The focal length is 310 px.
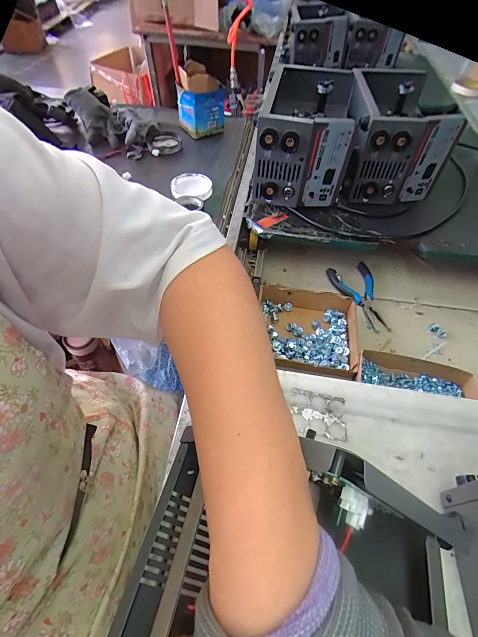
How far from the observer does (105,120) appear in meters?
0.785

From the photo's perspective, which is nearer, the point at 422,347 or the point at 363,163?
the point at 422,347

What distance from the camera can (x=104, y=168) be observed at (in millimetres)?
223

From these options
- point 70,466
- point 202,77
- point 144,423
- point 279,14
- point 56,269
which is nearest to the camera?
point 56,269

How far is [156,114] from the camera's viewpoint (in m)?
0.834

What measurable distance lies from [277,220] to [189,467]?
484 millimetres

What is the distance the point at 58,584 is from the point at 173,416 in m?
0.234

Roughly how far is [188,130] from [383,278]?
615 mm

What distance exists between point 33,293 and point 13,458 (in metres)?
0.114

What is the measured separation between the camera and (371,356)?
1.661 ft

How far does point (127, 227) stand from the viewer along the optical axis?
0.691ft

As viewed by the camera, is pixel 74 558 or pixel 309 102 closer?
pixel 74 558

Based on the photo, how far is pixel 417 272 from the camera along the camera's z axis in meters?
0.639

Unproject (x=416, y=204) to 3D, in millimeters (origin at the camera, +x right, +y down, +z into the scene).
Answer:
(369, -239, 647)

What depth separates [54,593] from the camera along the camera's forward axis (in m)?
0.280

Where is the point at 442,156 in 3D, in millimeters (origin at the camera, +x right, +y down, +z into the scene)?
(386, -308, 589)

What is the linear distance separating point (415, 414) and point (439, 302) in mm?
298

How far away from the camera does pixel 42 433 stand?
0.230 metres

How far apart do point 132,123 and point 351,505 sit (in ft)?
2.869

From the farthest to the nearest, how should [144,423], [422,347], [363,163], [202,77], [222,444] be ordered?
[202,77]
[363,163]
[422,347]
[144,423]
[222,444]

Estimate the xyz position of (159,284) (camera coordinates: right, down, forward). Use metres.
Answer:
(-0.060, -0.026, 0.235)

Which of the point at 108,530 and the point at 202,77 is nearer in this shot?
the point at 108,530

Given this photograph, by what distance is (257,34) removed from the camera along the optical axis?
141.5 centimetres
